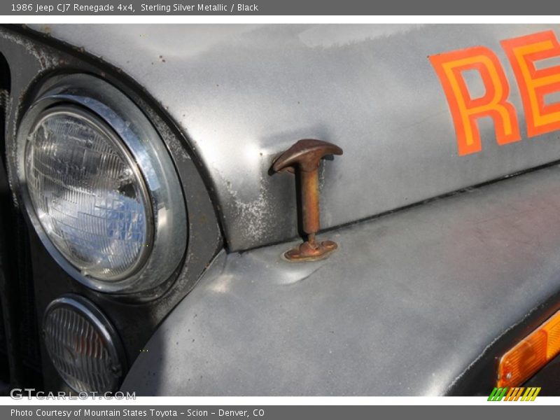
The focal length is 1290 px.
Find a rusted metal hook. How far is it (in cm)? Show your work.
Location: (309, 193)
Edges: (306, 138), (311, 260)
Size in pixels = √((311 - 306)² + (260 - 138)²) = 122 px
Physical size ≈ 11.6 cm
Depth = focal length · physical size / size in pixels = 1290 · 11.6 / 122 = 122.7 cm
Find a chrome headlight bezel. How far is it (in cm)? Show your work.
Location: (145, 162)
Edges: (68, 76), (164, 280)
Size in pixels = √((164 - 68)² + (280 - 76)²) = 225 px
Physical size ≈ 21.7 cm
Depth = focal length · physical size / size in pixels = 1290 · 21.7 / 225 = 124.4 cm
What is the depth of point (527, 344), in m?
1.206
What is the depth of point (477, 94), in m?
1.336
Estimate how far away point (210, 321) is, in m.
1.229
